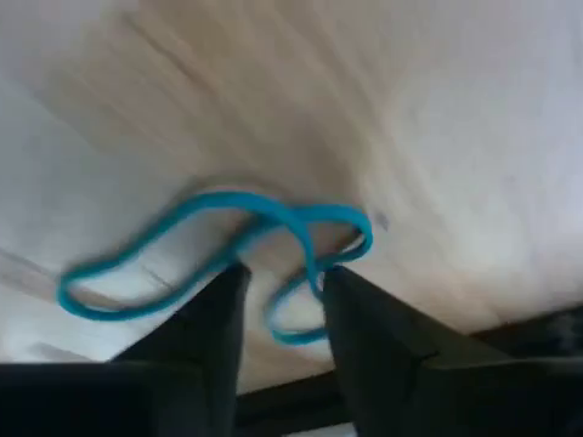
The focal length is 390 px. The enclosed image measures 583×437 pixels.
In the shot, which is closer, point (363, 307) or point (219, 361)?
point (219, 361)

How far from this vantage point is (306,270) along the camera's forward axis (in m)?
0.107

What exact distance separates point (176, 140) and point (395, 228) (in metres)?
0.054

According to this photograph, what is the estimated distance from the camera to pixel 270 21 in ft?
0.182

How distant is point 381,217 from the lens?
0.297ft

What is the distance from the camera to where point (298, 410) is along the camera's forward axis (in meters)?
0.181

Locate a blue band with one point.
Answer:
[219,262]

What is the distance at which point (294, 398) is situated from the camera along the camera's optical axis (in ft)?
0.588

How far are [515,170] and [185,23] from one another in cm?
6.9

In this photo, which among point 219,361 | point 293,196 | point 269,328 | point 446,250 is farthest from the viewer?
point 269,328

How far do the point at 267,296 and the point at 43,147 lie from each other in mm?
73

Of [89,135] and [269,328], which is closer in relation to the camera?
[89,135]

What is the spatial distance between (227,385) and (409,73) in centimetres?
6.2

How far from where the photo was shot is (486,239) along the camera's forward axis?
0.332 feet

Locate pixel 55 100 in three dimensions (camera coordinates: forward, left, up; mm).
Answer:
(60, 38, 19)

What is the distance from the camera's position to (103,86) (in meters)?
0.059

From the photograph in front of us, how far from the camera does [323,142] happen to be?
73 millimetres

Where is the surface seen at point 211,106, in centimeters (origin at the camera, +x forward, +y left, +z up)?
(6.4, 1.3, 1.9)
